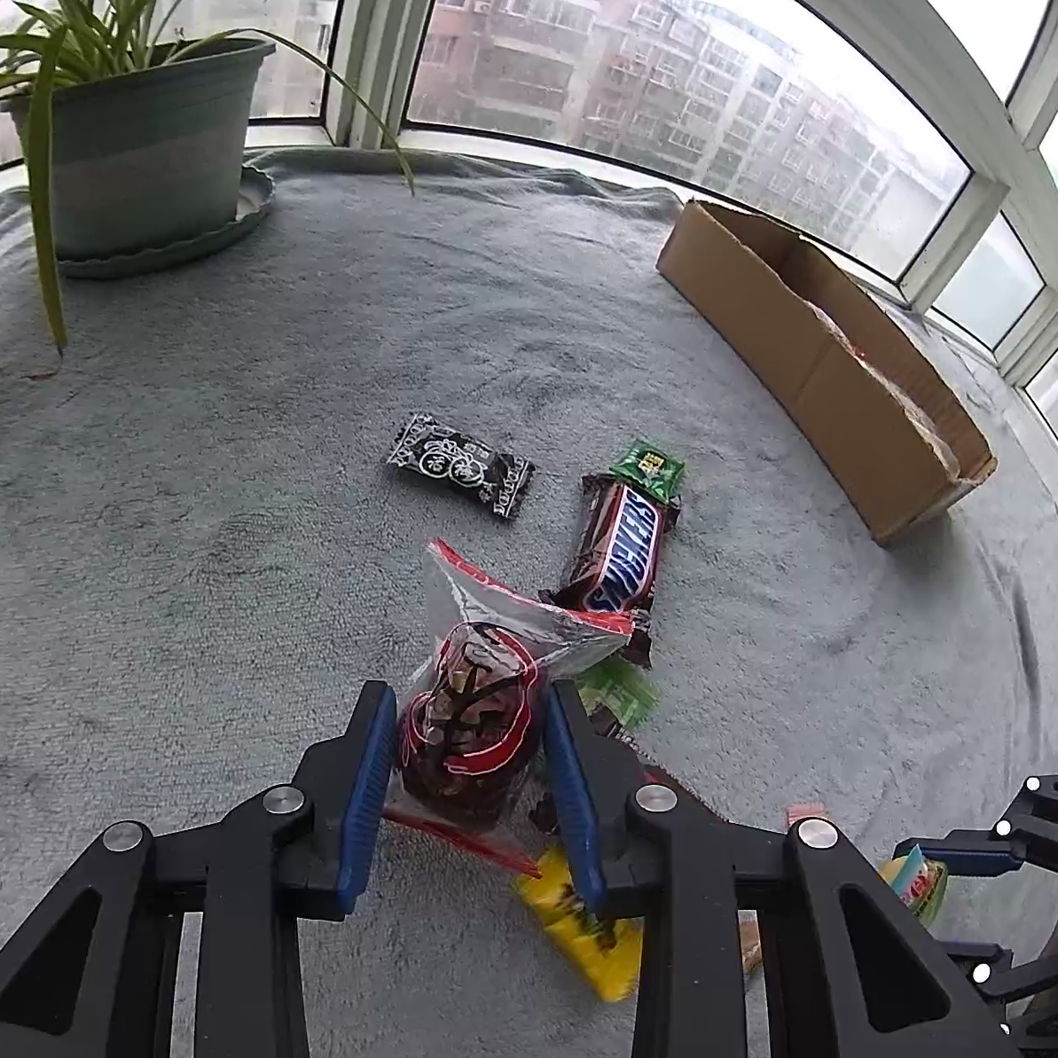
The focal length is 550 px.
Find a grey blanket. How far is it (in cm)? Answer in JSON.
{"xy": [58, 608], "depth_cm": 13.5}
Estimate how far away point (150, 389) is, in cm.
18.7
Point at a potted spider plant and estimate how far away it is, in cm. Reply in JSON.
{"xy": [157, 152], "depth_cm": 17.2}
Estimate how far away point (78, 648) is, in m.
0.13
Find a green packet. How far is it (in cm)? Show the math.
Pixel: (649, 468)
Edges: (623, 454), (677, 486)
Size in the image = √((677 - 623)² + (486 - 454)²) = 63 px
Actual size ≈ 2.5 cm
Depth = focal length × actual size / size in the image = 550 × 2.5 / 63 = 21.8 cm
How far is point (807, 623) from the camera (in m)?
0.20
